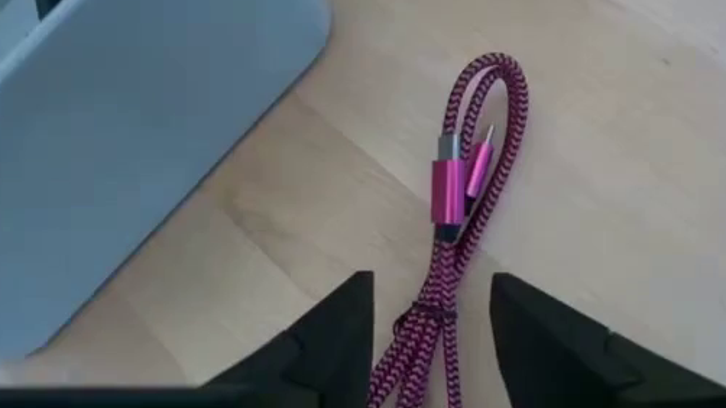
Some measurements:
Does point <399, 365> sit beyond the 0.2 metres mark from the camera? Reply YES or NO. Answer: NO
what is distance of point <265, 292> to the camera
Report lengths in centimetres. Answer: 15.7 centimetres
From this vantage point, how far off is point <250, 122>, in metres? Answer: 0.167 metres
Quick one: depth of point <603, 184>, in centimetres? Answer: 14.2 centimetres
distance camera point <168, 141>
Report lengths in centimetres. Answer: 14.0 centimetres
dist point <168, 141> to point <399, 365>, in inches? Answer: 3.7 inches
